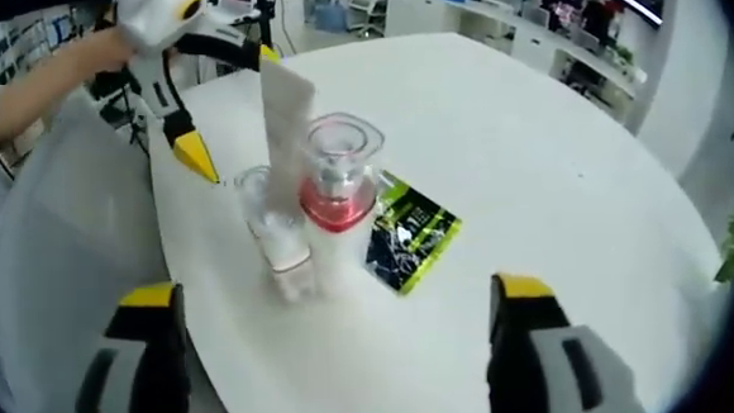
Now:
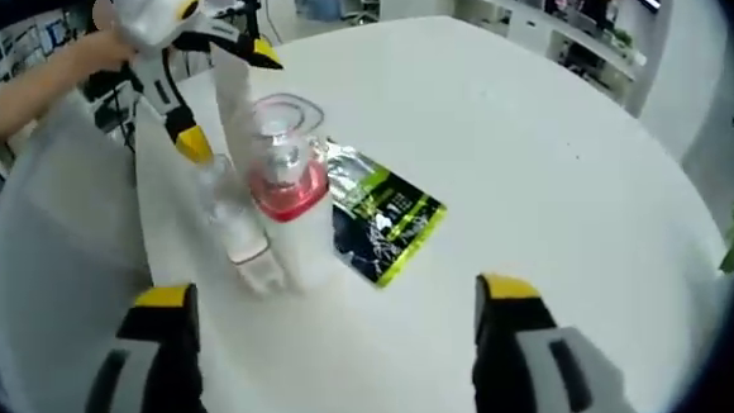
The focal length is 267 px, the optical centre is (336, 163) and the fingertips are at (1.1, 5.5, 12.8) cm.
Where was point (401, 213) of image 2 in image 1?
[420, 226]
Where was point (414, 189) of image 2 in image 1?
[431, 203]
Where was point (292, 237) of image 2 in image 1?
[338, 248]
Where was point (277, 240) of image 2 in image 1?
[321, 250]
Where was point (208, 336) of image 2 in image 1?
[229, 338]
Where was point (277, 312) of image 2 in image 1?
[304, 317]
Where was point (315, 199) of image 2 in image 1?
[365, 213]
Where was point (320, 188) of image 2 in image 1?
[369, 202]
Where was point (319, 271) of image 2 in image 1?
[347, 279]
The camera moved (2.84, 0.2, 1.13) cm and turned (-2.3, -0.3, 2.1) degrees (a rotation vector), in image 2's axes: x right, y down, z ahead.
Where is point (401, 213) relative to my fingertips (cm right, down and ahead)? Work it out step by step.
Same point in image 1: (420, 226)
Lens distortion: too large to triangulate
Depth ≈ 27.0 cm
Right of the camera ≈ 6.8 cm
Down from the camera ≈ 5.1 cm
From the fingertips = (right, down, depth) - fingertips = (6.8, 5.1, 27.0) - (1.1, 5.5, 12.8) = (5.7, -0.4, 14.2) cm
Would closing now pinch that exact spot? no
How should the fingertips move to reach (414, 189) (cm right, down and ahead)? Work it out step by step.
Same point in image 1: (431, 203)
Lens distortion: too large to triangulate
Depth ≈ 29.1 cm
Right of the camera ≈ 8.8 cm
Down from the camera ≈ 2.9 cm
From the fingertips = (right, down, depth) - fingertips = (8.8, 2.9, 29.1) - (1.1, 5.5, 12.8) = (7.7, -2.6, 16.3) cm
Would closing now pinch that exact spot? no
